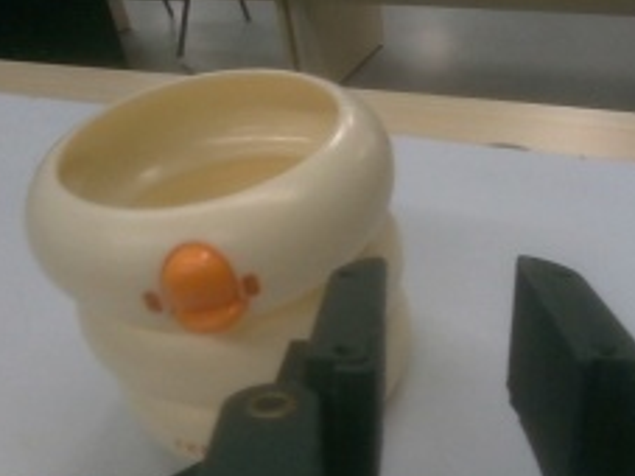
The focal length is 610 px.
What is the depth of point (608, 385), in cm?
7.4
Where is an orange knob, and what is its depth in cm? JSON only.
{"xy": [202, 284], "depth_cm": 13.7}
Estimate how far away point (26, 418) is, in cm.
22.5
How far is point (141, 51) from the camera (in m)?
2.147
